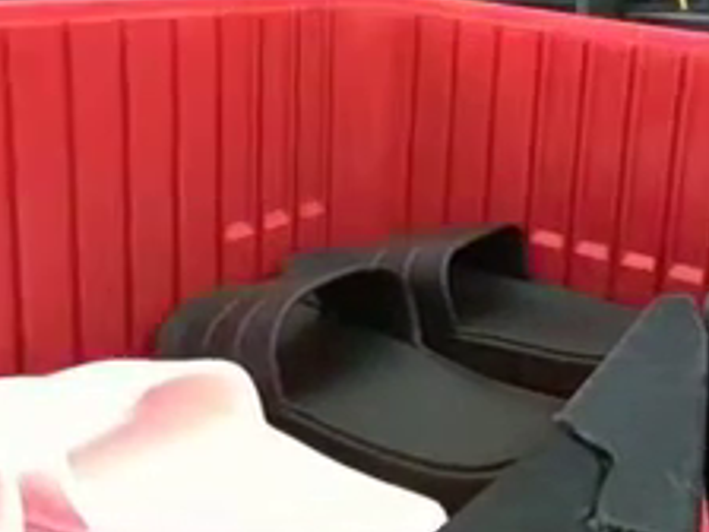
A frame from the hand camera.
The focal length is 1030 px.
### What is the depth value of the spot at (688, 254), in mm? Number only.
610

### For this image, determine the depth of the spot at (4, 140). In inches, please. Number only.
20.3

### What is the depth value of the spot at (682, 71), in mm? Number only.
579

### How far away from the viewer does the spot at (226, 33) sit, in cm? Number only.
60.8

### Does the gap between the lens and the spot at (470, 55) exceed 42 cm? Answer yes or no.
yes

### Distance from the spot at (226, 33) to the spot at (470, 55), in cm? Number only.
15.6

